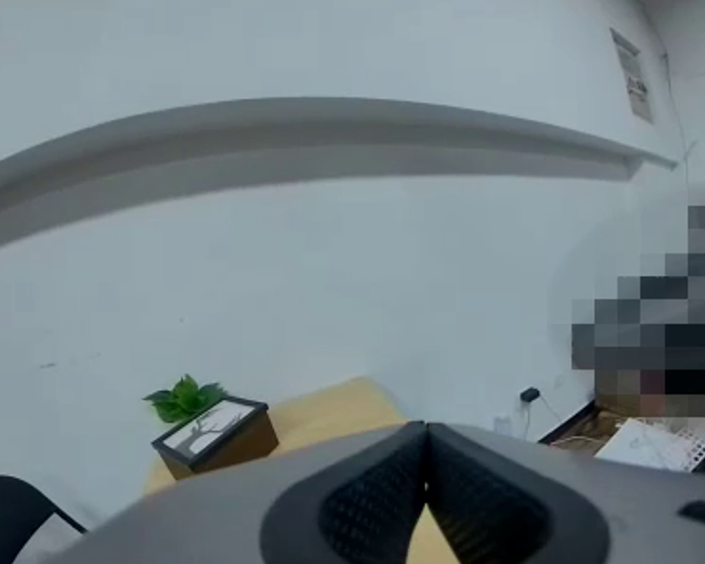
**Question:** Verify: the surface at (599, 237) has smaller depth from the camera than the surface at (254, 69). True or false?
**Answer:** false

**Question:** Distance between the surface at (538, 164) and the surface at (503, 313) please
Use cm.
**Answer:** roughly 66.1cm

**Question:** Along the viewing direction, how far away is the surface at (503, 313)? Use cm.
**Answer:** roughly 99.6cm

